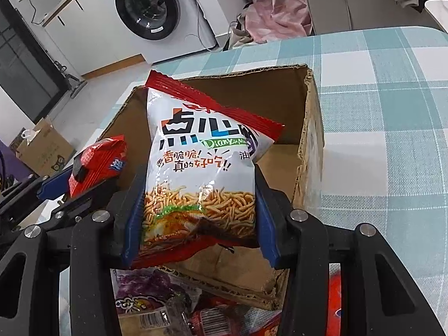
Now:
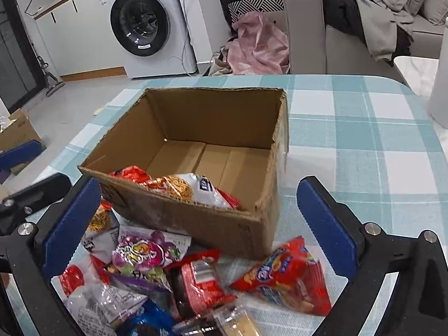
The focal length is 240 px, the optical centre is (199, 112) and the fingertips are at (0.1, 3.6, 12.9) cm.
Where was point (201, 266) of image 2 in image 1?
[213, 317]
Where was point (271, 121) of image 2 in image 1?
[297, 112]
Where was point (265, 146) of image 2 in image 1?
[294, 143]
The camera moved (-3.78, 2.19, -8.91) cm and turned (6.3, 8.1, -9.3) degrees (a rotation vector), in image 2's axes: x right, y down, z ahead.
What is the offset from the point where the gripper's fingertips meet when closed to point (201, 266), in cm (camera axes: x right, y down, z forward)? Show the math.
Same point in image 1: (213, 317)
Lens distortion: too large to triangulate
Estimated depth ≈ 21.4 cm
Right of the camera ≈ 0.3 cm
Down from the camera ≈ 16.1 cm
From the fingertips = (right, down, depth) - fingertips = (0.3, 16.1, 21.4) - (0.1, 3.6, 12.9) = (0.2, 12.5, 8.5) cm
Between the fingers? no
